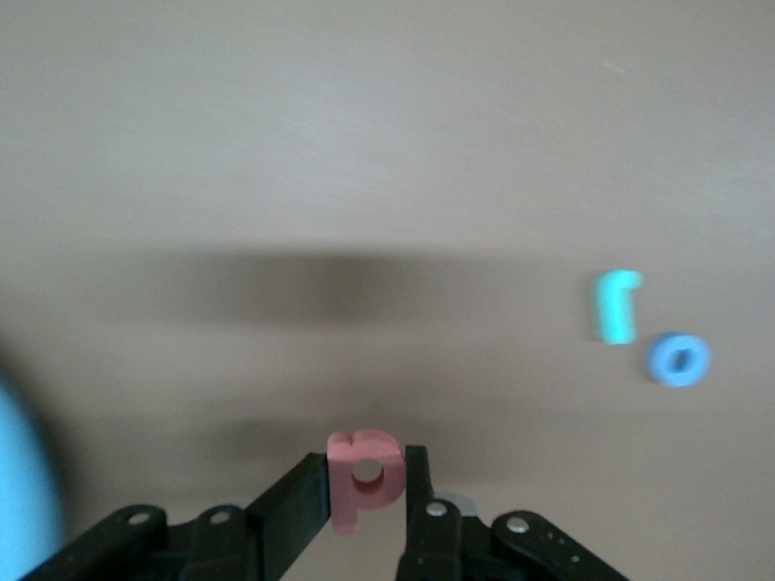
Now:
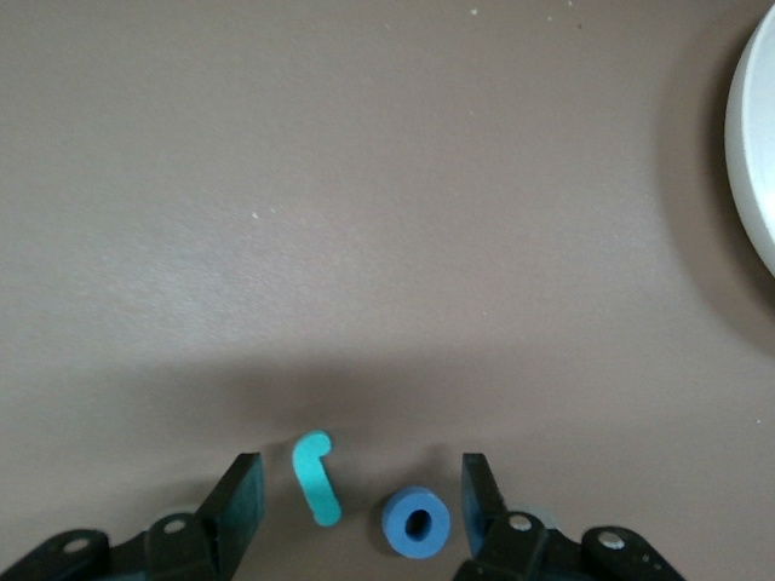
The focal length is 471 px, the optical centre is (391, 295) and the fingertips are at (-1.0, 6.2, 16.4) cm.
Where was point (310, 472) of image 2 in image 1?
[609, 299]
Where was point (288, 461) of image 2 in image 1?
[591, 288]
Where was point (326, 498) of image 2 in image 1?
[623, 322]
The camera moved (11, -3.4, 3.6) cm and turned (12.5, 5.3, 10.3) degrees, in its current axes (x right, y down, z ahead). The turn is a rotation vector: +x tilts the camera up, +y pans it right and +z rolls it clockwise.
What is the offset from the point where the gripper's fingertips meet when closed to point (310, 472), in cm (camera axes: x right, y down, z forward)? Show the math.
Match in image 1: (609, 299)
Lens distortion: small
Without the rotation = (609, 299) rotated by (-12.5, -5.3, -10.3) degrees = (568, 366)
Shift in x = 568 - 310 = 258 px
Pixels from centre = 568 - 391 = 177 px
Depth = (focal length * move right - pixels from centre * move ahead) / shift = (471 * 11 - 177 * 3.6) / 258 = (5181 - 637.2) / 258 = 4543.8 / 258 = 17.6 cm
Right of the camera = (x - centre x) * depth / focal length = (310 - 391) * 17.6 / 471 = -3.0 cm
Down from the camera = (y - centre y) * depth / focal length = (472 - 295) * 17.6 / 471 = 6.6 cm
Offset = (right, down, depth) - fingertips = (-3.0, 6.6, 17.6) - (-1.0, 6.2, 16.4) = (-2.0, 0.4, 1.2) cm
Would closing now pinch that exact spot? maybe
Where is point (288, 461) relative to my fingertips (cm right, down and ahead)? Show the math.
Match in image 1: (591, 288)
Lens distortion: small
Without the rotation = (591, 288) rotated by (-12.5, -5.3, -10.3) degrees = (548, 359)
Shift in x = 548 - 288 = 260 px
Pixels from centre = 548 - 391 = 157 px
Depth = (focal length * move right - pixels from centre * move ahead) / shift = (471 * 11 - 157 * 3.6) / 260 = (5181 - 565.2) / 260 = 4615.8 / 260 = 17.8 cm
Right of the camera = (x - centre x) * depth / focal length = (288 - 391) * 17.8 / 471 = -3.9 cm
Down from the camera = (y - centre y) * depth / focal length = (461 - 295) * 17.8 / 471 = 6.3 cm
Offset = (right, down, depth) - fingertips = (-3.9, 6.3, 17.8) - (-1.0, 6.2, 16.4) = (-2.9, 0.1, 1.4) cm
Would closing now pinch that exact spot? maybe
